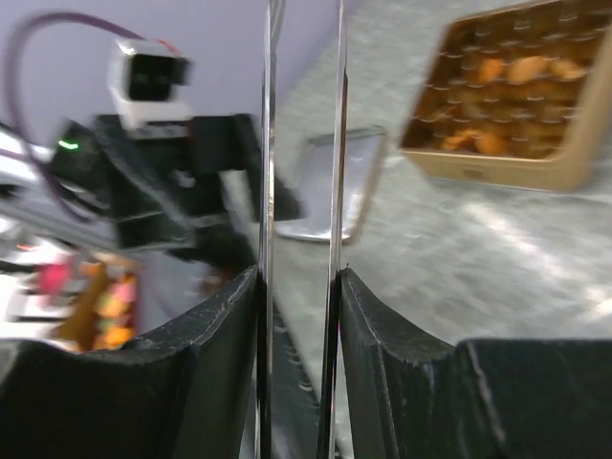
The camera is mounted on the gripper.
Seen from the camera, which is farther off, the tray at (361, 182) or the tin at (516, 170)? The tray.
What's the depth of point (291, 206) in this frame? 29.6 cm.
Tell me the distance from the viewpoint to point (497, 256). 36.8 cm.
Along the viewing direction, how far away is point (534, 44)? 39.4 cm.
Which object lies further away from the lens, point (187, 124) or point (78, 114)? Point (78, 114).
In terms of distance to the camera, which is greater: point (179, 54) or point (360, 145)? Point (360, 145).
